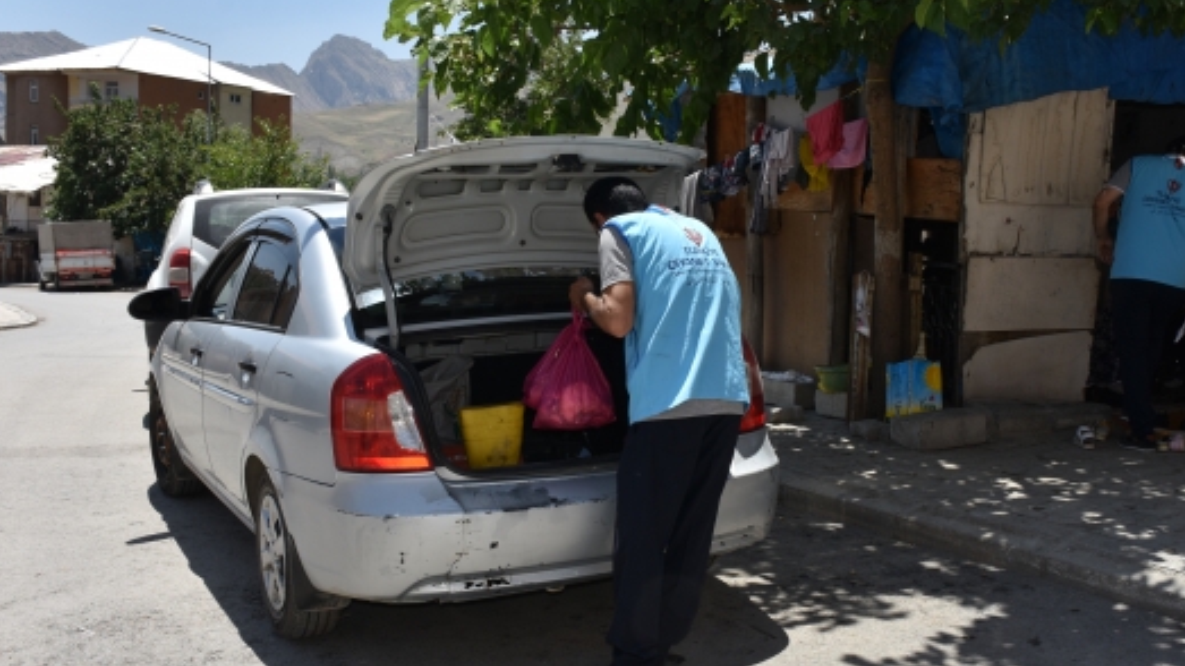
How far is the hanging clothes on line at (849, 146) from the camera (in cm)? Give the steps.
Opposite edges: (862, 118), (840, 169)
True size ≈ 40.2 cm
Size in pixels = √((862 - 840)² + (169 - 118)²) = 56 px
Focal length ≈ 1360 px
Distance = focal length · true size / size in pixels = 1360 · 40.2 / 56 = 976.3 cm
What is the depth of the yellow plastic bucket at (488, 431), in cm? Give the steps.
Opposite edges: (492, 404), (492, 468)
True size ≈ 24.7 cm
Size in pixels = 468 - 404 = 64 px
Distance = focal length · true size / size in pixels = 1360 · 24.7 / 64 = 524.9 cm
